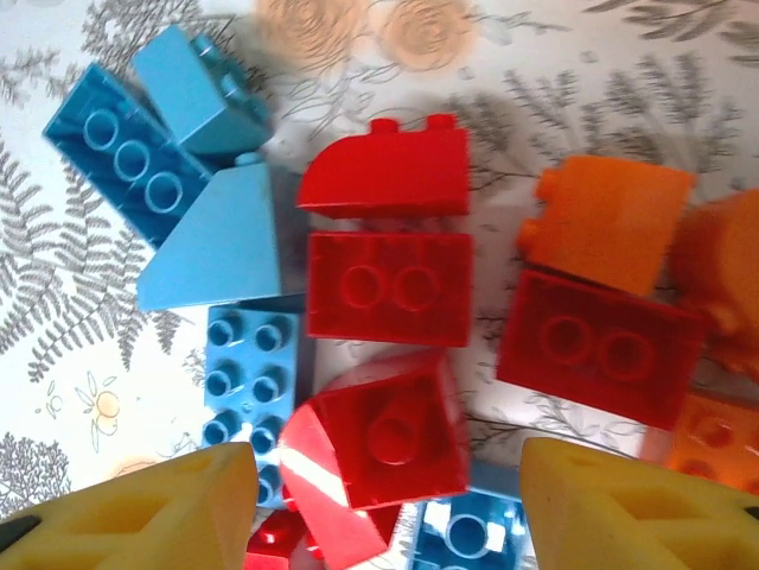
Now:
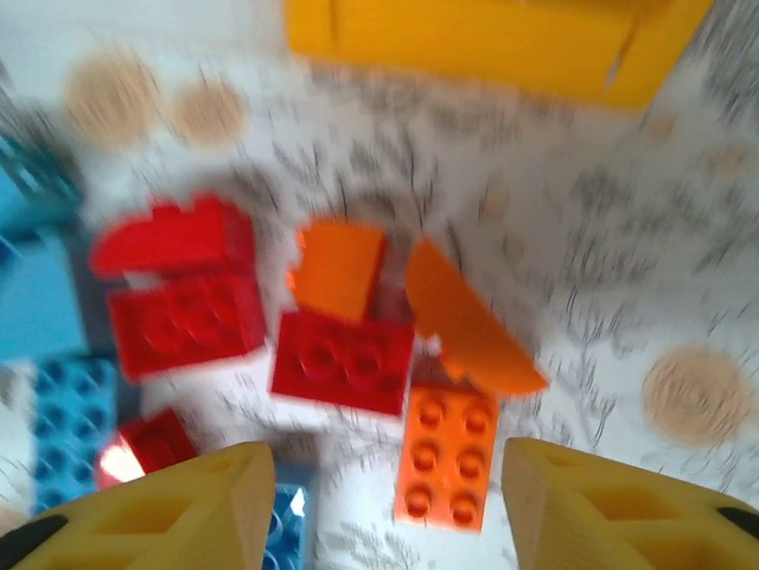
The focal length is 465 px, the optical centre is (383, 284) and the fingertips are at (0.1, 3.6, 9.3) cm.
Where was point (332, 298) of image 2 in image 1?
[595, 261]
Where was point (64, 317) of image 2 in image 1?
[253, 258]
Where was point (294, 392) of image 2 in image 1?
[527, 379]
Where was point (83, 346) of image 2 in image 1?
[270, 292]
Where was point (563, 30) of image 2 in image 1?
out of view
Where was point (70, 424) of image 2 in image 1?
[248, 382]
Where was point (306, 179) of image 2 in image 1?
[546, 117]
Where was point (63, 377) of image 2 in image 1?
[243, 326]
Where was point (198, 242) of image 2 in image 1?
[432, 175]
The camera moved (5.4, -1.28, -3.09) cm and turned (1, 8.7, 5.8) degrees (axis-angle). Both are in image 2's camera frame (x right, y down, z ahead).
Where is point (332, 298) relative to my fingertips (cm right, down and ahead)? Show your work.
Same point in image 1: (595, 261)
Lens distortion: small
Without the rotation = (595, 261) rotated by (-1, -8.7, -5.8) degrees = (512, 253)
Parallax in x = 512 − 332 = 180 px
Pixels from centre = 512 − 383 = 129 px
Depth = (focal length × move right − pixels from centre × move ahead) ÷ parallax = (465 × 5.4 − 129 × (-3.09)) ÷ 180 = (2511 − (-398.61)) ÷ 180 = 2909.61 ÷ 180 = 16.2 cm
Right of the camera = (x − centre x) × depth ÷ focal length = (332 − 383) × 16.2 ÷ 465 = -1.8 cm
Down from the camera = (y − centre y) × depth ÷ focal length = (298 − 284) × 16.2 ÷ 465 = 0.5 cm
From the fingertips = (right, down, depth) − fingertips = (-1.8, 0.5, 16.2) − (0.1, 3.6, 9.3) = (-1.9, -3.1, 6.9) cm
Would closing now pinch that exact spot? no
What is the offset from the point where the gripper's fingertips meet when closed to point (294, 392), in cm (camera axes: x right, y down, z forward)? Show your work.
Same point in image 1: (527, 379)
Lens distortion: small
Without the rotation = (527, 379) rotated by (-1, -8.7, -5.8) degrees = (462, 373)
Parallax in x = 462 − 294 = 168 px
Pixels from centre = 462 − 383 = 79 px
Depth = (focal length × move right − pixels from centre × move ahead) ÷ parallax = (465 × 5.4 − 79 × (-3.09)) ÷ 168 = (2511 − (-244.11)) ÷ 168 = 2755.11 ÷ 168 = 16.4 cm
Right of the camera = (x − centre x) × depth ÷ focal length = (294 − 383) × 16.4 ÷ 465 = -3.1 cm
Down from the camera = (y − centre y) × depth ÷ focal length = (392 − 284) × 16.4 ÷ 465 = 3.8 cm
From the fingertips = (right, down, depth) − fingertips = (-3.1, 3.8, 16.4) − (0.1, 3.6, 9.3) = (-3.2, 0.2, 7.1) cm
Would closing now pinch that exact spot? no
